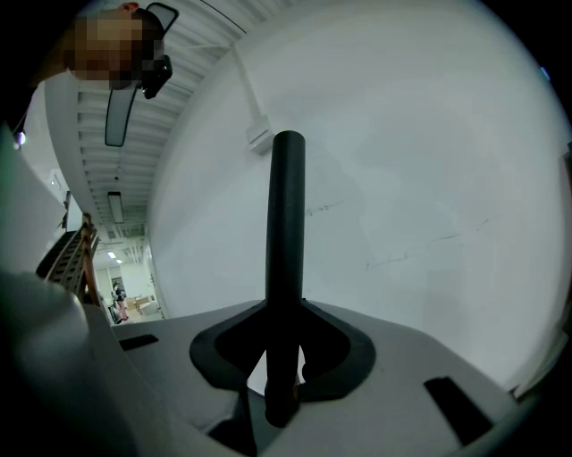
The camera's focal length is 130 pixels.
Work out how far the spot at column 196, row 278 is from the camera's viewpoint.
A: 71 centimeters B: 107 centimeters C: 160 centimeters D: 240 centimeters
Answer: A
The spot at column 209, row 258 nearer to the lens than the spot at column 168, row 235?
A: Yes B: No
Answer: A
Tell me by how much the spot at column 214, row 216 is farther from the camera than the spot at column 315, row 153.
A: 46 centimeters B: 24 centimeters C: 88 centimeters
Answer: B
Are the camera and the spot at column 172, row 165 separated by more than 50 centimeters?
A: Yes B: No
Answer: A
